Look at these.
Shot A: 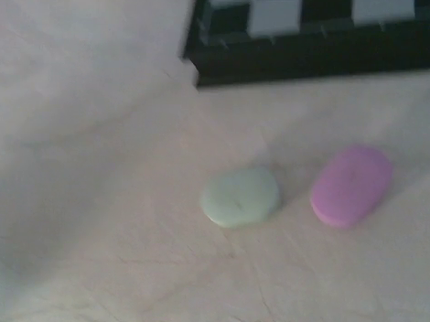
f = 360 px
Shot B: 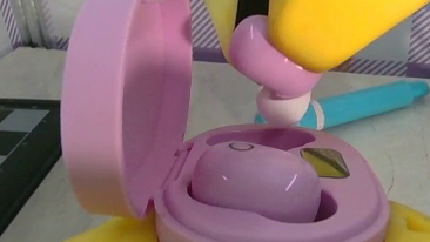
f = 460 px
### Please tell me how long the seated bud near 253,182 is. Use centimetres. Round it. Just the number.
2

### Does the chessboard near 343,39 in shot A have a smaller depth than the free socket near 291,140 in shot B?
No

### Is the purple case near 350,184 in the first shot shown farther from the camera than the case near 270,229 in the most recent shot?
Yes

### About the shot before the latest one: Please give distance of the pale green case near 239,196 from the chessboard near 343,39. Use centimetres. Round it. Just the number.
14

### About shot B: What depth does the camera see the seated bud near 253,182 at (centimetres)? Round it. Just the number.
7

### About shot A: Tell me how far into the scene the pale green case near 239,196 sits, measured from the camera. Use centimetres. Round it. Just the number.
27

